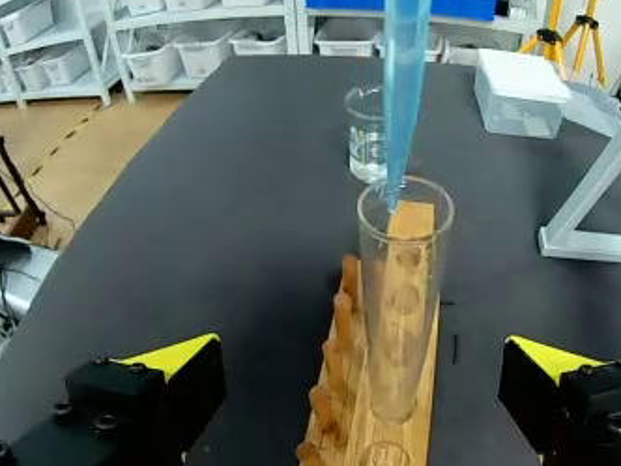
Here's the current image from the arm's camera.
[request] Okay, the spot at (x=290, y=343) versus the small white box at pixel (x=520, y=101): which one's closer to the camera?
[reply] The spot at (x=290, y=343).
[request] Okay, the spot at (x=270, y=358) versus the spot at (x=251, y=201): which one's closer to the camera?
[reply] The spot at (x=270, y=358).
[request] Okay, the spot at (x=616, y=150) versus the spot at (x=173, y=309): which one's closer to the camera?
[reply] The spot at (x=616, y=150).
